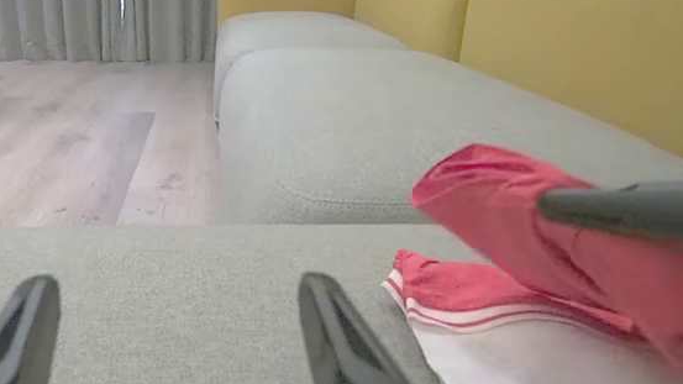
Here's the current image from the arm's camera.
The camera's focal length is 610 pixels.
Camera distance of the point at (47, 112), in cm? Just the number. 222.9
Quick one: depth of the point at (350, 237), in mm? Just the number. 460
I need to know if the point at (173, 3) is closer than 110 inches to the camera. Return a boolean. False
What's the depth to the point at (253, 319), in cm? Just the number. 32.5
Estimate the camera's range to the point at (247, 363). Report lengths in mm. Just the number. 288
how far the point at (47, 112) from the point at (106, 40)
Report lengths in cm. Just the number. 139.2
